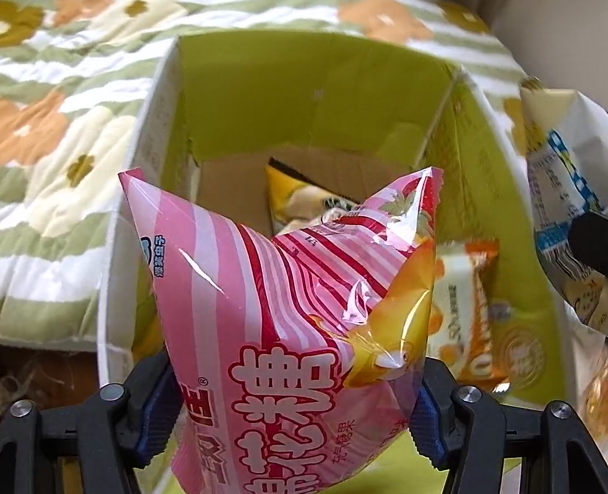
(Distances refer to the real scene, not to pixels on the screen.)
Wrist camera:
Could you work out the distance between point 419,12 and point 347,126?

Approximately 864 millimetres.

Using depth, how far is point 194,417 from point 443,6?

Around 1318 millimetres.

Compute the depth difference, point 419,12 minus point 462,426.

Point 419,12 is 744 millimetres farther back.

Which of these is closer to the viewer: point 443,6 or point 159,141?

That's point 159,141.

What's the camera's distance to point 194,417?

Close to 75 millimetres.

Does point 372,383 sit beyond the 50 millimetres mark from the camera? Yes or no?

yes

Give the depth of point 347,126 relative to the camera.

294 millimetres.

